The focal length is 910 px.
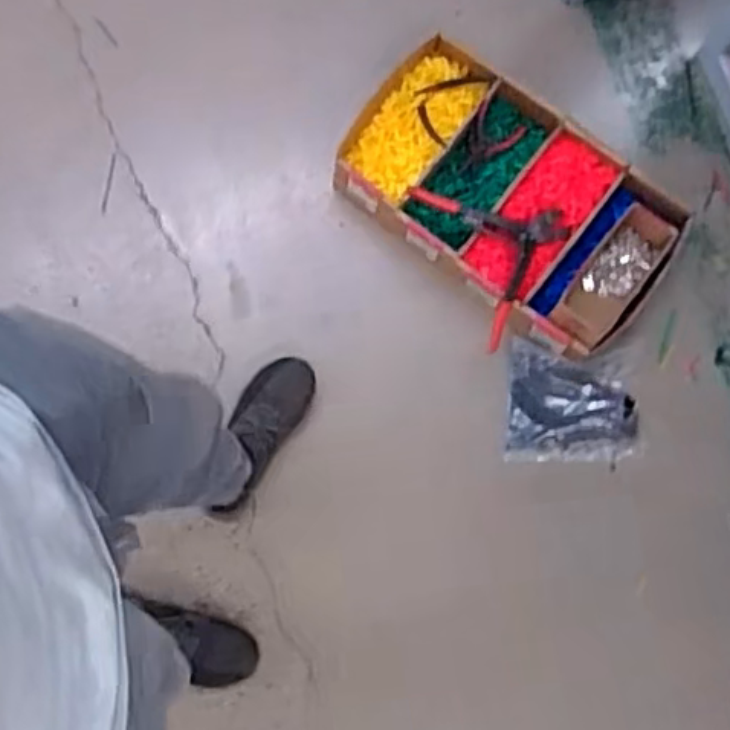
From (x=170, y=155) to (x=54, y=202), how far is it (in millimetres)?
219

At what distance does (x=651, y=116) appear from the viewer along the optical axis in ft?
5.03

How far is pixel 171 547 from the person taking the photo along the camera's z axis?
1.39 metres

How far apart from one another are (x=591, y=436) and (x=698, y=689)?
1.366 ft

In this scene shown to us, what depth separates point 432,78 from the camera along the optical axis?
57.82 inches

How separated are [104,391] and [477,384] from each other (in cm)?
85.8

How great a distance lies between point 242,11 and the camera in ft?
5.21

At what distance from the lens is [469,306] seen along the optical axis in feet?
4.70

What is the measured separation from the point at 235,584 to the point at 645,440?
0.68 meters

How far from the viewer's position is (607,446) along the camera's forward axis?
144.7 centimetres

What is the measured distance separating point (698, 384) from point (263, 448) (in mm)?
700

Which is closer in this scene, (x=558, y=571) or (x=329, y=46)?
(x=558, y=571)

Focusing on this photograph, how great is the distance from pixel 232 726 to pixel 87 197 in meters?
0.88

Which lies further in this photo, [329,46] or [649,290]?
[329,46]

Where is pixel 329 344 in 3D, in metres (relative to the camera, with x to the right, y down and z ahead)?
(-0.059, -0.034, 1.490)

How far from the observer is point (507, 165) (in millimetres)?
1459

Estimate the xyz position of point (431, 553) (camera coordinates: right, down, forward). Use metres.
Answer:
(0.105, 0.299, 1.455)

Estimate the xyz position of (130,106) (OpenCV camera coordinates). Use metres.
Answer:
(-0.398, -0.439, 1.527)

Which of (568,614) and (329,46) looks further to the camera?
(329,46)

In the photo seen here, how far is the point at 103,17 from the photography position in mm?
1546

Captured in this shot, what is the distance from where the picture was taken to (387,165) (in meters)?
1.45
